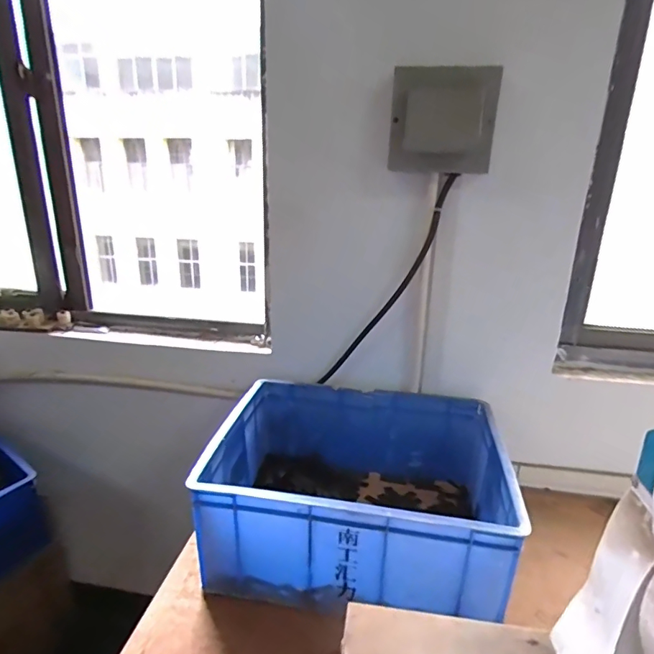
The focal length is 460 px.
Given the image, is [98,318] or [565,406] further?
[98,318]

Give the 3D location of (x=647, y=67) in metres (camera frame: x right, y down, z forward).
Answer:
(0.769, -0.624, 1.096)

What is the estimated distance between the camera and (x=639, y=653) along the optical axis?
0.398 m

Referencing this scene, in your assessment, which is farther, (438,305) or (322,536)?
(438,305)

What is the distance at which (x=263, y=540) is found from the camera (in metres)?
0.756

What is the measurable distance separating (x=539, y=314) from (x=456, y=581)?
578 millimetres

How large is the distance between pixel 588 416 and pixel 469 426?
26.9 centimetres

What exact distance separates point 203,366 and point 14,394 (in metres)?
0.516

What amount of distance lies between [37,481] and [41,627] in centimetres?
58.5

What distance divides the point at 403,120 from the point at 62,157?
110.4cm

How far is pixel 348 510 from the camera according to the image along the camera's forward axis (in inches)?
27.83

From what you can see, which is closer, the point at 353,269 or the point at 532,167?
the point at 532,167

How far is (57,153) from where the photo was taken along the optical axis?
1.319 m

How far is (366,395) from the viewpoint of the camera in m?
1.065

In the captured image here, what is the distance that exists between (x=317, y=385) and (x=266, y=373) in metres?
0.130

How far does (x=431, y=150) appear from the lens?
844 mm

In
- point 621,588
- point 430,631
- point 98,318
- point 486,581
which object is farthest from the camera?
point 98,318

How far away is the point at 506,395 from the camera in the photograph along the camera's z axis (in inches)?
42.00

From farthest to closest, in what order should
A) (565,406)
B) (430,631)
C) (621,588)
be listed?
1. (565,406)
2. (430,631)
3. (621,588)

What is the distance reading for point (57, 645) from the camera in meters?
1.324

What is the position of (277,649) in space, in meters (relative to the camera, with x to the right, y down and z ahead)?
(-0.077, 0.501, 0.709)

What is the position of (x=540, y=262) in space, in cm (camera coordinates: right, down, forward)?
(45.3, -13.7, 96.9)

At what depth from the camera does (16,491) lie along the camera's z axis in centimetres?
101.9
